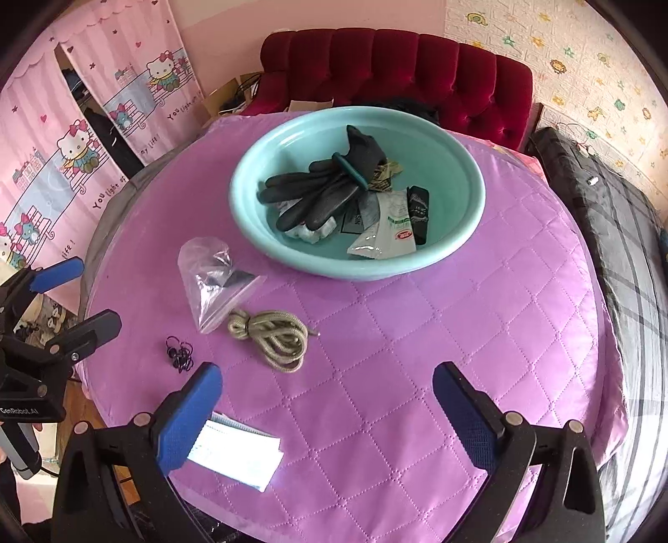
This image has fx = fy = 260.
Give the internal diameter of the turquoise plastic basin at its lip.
25 centimeters
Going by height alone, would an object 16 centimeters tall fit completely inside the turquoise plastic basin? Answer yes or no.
no
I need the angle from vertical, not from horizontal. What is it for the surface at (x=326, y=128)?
26°
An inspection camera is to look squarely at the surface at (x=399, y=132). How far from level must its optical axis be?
28°
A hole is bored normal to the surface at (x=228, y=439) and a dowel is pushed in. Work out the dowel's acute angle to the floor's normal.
35°
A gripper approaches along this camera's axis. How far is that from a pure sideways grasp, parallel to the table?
60°
